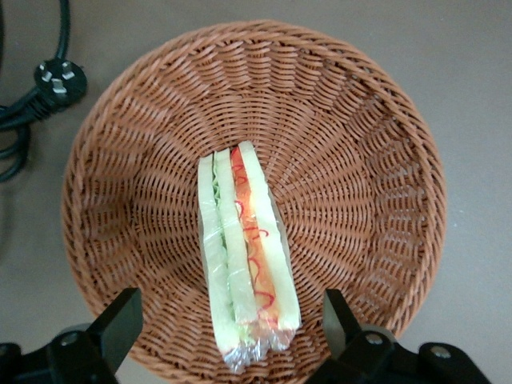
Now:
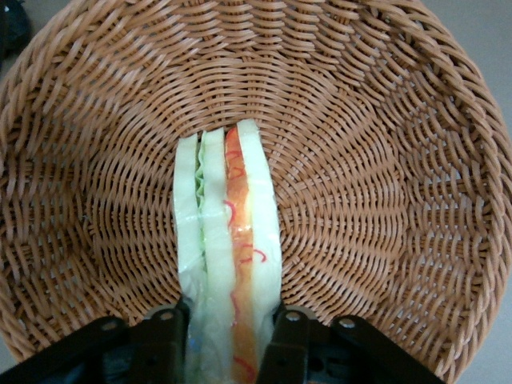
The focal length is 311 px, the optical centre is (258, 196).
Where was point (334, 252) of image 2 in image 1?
[319, 235]
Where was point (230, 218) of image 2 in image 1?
[240, 212]
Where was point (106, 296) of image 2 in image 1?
[151, 277]
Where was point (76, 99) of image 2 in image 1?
[126, 135]
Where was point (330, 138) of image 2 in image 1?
[310, 150]
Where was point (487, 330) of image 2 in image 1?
[430, 282]
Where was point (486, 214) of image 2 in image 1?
[424, 200]
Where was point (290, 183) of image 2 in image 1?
[283, 185]
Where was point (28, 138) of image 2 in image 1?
[96, 165]
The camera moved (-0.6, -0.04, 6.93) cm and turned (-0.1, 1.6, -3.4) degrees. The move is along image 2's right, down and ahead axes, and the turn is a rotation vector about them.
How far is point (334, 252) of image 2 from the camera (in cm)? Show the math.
Match in image 1: (319, 235)
Lens distortion: small
Corrected for the turn = (319, 235) rotated by (0.1, -1.6, 3.4) degrees = (308, 238)
Disparity in x = 308 − 334 = -26 px
Pixels from centre = 308 − 258 = 50 px
Depth = (focal length × move right − pixels from centre × move ahead) ÷ disparity = (311 × (-0.6) − 50 × 6.93) ÷ (-26) = (-186.6 − 346.5) ÷ (-26) = -533.1 ÷ (-26) = 20.5 cm
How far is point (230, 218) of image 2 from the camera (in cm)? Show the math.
Match in image 1: (240, 212)
Lens distortion: small
Corrected for the turn = (240, 212) rotated by (0.1, -1.6, 3.4) degrees = (230, 210)
Disparity in y = 210 − 218 = -8 px, too small to triangulate
Depth ≈ 14.2 cm
